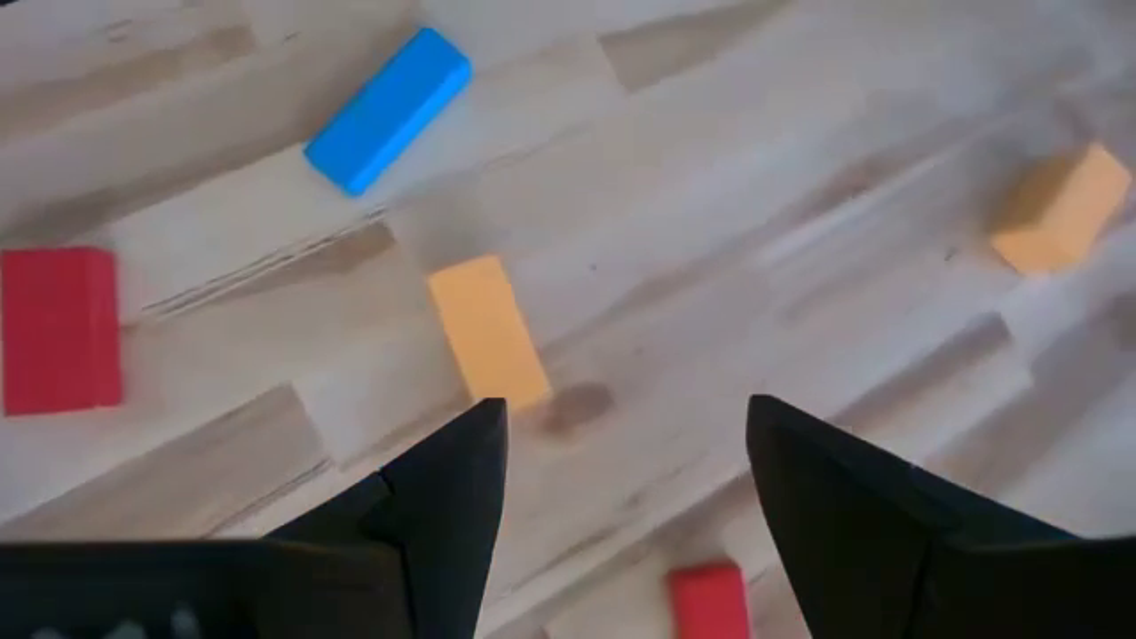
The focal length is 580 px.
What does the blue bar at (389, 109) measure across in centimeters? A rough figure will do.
3
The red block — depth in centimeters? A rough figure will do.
21
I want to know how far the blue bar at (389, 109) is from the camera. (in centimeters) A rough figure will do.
24
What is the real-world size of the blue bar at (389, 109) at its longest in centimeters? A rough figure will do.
8
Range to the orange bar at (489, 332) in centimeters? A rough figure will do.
22
